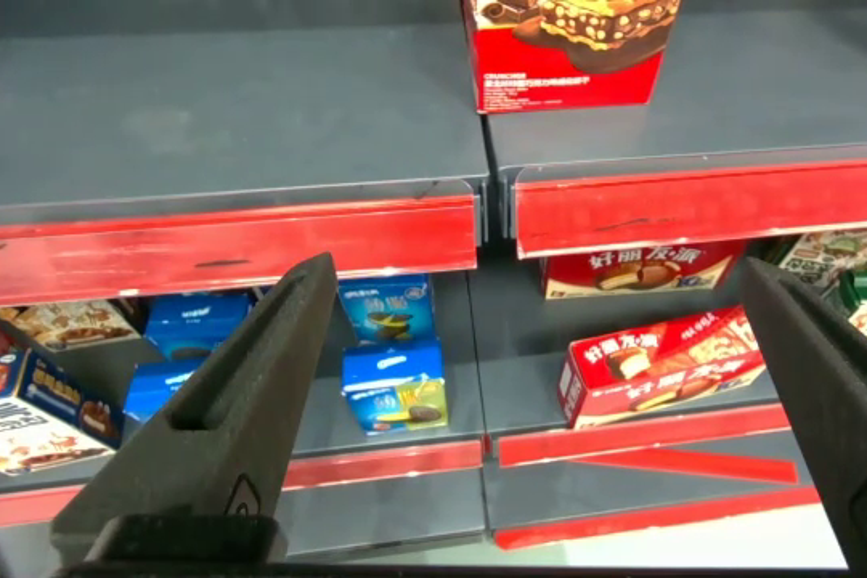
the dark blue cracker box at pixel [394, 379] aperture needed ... 0.10 m.
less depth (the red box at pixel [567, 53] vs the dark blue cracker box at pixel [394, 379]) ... The red box.
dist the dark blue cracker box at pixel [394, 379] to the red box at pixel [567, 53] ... 0.37 m.
